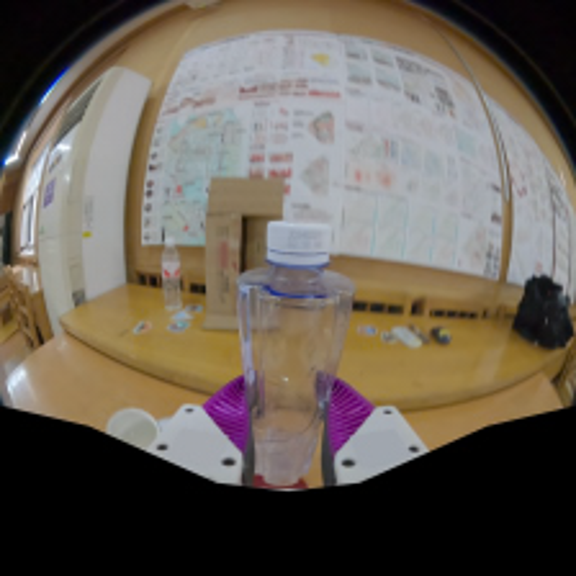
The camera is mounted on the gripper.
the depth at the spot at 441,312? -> 0.782m
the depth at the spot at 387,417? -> 0.088m
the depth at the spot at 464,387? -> 0.346m
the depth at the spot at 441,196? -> 0.661m
